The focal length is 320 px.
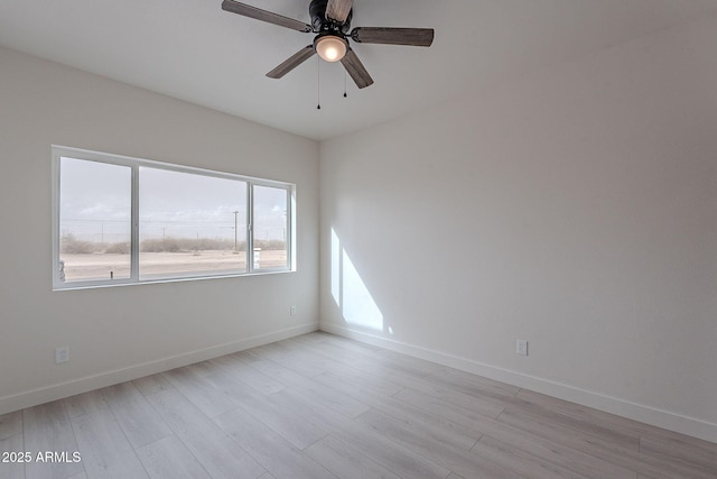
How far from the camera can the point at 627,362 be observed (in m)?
2.30

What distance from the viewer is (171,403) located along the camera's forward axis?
249 cm

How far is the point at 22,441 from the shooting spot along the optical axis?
2010mm

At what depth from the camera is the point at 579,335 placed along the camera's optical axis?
2.50m

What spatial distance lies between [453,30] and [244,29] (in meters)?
1.43

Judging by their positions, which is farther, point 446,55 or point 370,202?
point 370,202

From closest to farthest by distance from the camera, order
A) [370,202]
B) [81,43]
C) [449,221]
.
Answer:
[81,43] → [449,221] → [370,202]

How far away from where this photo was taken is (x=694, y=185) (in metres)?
2.08

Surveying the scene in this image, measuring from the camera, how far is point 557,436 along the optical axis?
208 centimetres

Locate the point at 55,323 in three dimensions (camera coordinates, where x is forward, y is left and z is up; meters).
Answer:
(2.54, 2.43, -0.67)

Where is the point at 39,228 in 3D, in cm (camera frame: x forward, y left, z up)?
(249, 251, 9)

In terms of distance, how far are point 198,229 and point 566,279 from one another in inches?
142

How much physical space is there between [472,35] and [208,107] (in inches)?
106

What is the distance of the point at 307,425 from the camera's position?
2211 mm

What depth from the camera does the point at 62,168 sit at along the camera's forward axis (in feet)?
8.67

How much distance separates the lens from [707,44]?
2045 millimetres

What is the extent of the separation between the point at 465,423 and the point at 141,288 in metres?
3.02

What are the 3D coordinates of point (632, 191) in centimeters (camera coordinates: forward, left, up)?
(229, -198, 35)

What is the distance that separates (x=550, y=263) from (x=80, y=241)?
158 inches

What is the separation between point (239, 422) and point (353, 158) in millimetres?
3121

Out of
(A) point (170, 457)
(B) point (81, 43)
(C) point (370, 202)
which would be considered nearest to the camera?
(A) point (170, 457)

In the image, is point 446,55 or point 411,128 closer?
point 446,55
